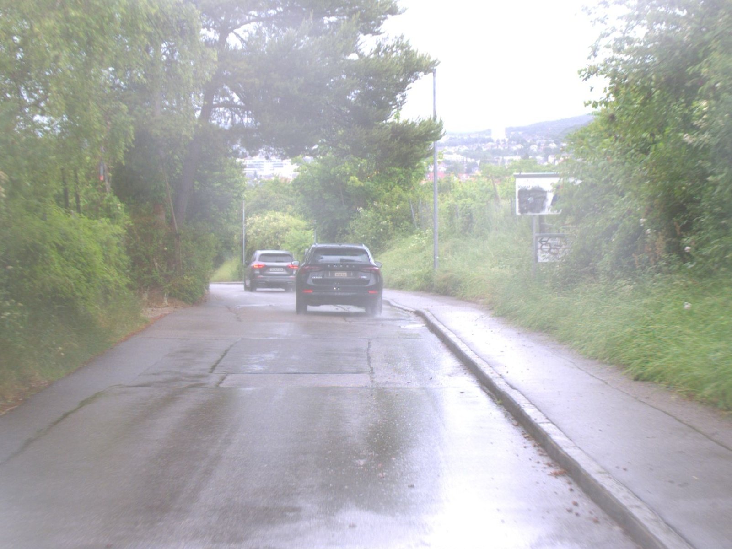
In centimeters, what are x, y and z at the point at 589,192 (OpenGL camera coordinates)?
(378, 137, -2654)

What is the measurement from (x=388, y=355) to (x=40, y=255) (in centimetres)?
510

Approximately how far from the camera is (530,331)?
928 inches

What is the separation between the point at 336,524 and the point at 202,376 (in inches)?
360

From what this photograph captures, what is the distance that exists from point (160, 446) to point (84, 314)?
323 inches

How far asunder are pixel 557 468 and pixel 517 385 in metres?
4.71

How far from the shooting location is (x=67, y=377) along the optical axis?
695 inches

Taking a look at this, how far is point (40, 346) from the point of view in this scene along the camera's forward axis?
15981mm

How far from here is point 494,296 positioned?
31996mm

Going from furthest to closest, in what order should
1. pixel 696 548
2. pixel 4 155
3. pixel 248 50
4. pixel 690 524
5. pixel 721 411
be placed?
pixel 248 50 > pixel 4 155 > pixel 721 411 > pixel 690 524 > pixel 696 548

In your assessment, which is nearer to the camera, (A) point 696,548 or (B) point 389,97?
(A) point 696,548

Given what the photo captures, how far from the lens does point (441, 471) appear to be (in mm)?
10456

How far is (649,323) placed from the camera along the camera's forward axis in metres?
16.1

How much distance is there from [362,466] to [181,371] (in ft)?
25.5

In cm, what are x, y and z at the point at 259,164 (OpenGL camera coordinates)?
(-271, 278, -3995)

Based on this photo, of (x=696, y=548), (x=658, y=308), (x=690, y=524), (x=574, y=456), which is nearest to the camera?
(x=696, y=548)

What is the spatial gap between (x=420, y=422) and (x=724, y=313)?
11.4 feet

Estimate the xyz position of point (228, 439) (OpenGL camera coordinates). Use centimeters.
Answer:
(-109, -129, -1234)

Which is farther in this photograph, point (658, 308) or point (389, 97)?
point (389, 97)

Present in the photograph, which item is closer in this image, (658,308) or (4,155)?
(4,155)

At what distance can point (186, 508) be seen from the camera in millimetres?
9193

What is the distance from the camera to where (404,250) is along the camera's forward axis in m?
59.1

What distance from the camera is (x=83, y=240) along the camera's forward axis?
2010 centimetres
